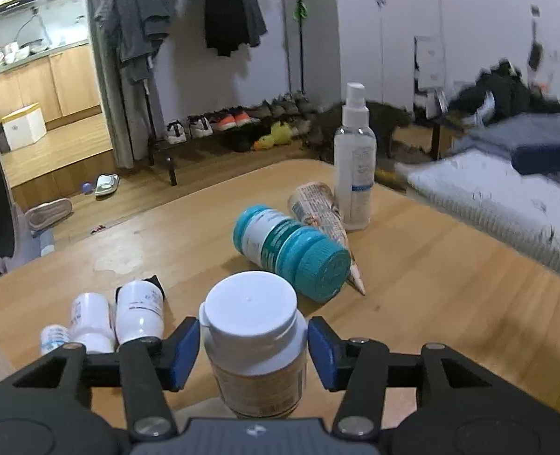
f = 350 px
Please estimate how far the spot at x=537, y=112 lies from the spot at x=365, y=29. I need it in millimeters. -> It's about 1147 millimeters.
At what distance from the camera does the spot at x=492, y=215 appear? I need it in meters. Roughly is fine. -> Approximately 0.50 meters.
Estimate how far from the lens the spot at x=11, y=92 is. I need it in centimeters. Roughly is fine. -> The camera is 233 centimeters from the spot at x=11, y=92.
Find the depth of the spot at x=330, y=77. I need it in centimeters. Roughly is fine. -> About 196 centimeters.
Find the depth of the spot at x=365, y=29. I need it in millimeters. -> It's 1844 millimeters away.
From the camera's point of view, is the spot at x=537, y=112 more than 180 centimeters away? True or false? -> false
